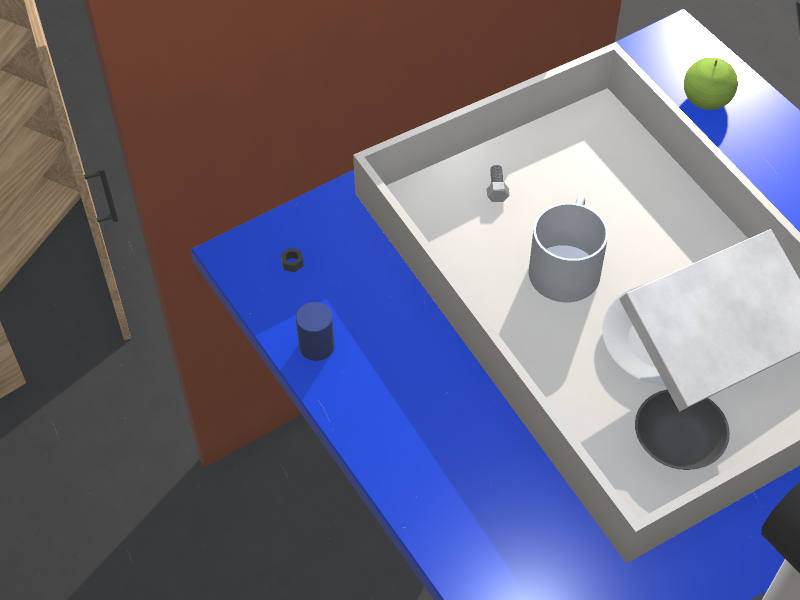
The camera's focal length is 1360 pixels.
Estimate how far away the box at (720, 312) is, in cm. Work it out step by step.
Real span ≈ 14.3 cm
Endpoints: (696, 262), (751, 375)
Span in pixels = √((751 - 696)² + (375 - 262)²) = 126 px
Depth = focal length × real span / span in pixels = 1360 × 14.3 / 126 = 154.3 cm
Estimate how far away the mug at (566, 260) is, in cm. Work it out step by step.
Real span ≈ 11.8 cm
Endpoints: (562, 301), (574, 203)
Span in pixels = √((574 - 562)² + (301 - 203)²) = 99 px
Depth = focal length × real span / span in pixels = 1360 × 11.8 / 99 = 162.1 cm
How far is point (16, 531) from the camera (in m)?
2.317
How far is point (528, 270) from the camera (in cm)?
168.2
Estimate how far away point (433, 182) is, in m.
1.768
